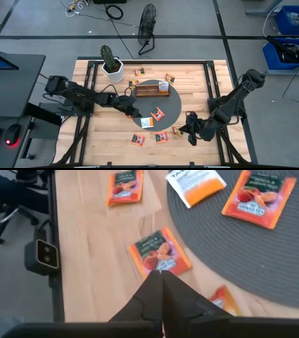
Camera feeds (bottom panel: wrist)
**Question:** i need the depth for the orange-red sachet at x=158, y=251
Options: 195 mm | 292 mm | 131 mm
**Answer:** 292 mm

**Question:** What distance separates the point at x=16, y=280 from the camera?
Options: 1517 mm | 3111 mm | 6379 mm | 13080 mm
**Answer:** 1517 mm

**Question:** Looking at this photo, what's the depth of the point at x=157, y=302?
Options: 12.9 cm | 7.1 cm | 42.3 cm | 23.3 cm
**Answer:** 7.1 cm

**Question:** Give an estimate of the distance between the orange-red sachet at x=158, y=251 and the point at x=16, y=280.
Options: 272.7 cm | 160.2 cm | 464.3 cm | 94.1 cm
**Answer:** 160.2 cm

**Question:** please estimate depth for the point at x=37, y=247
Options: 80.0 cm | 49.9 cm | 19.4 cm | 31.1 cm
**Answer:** 31.1 cm

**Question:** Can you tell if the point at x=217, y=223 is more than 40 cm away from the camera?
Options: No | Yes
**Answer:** No

